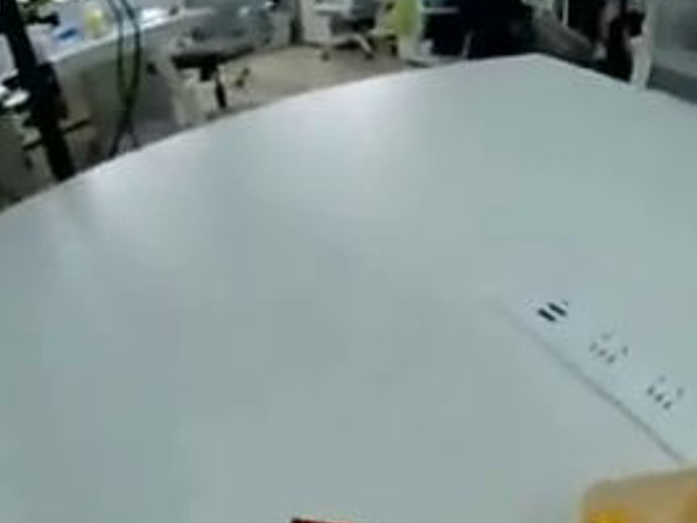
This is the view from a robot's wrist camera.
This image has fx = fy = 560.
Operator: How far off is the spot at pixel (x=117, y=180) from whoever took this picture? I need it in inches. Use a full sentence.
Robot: The range from the camera to the spot at pixel (x=117, y=180) is 21.8 in.
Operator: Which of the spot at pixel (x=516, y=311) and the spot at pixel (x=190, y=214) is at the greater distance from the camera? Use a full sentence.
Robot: Of the spot at pixel (x=516, y=311) and the spot at pixel (x=190, y=214), the one with the larger depth is the spot at pixel (x=190, y=214).
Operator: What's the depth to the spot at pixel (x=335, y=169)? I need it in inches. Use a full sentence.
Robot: From where the picture was taken, the spot at pixel (x=335, y=169) is about 20.0 in away.
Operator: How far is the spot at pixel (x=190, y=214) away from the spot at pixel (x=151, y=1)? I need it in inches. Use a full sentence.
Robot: The actual distance between the spot at pixel (x=190, y=214) and the spot at pixel (x=151, y=1) is close to 175.5 in.
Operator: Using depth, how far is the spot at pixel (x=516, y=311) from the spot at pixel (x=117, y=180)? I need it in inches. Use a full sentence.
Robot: Measured point to point, the spot at pixel (x=516, y=311) and the spot at pixel (x=117, y=180) are 16.8 in apart.
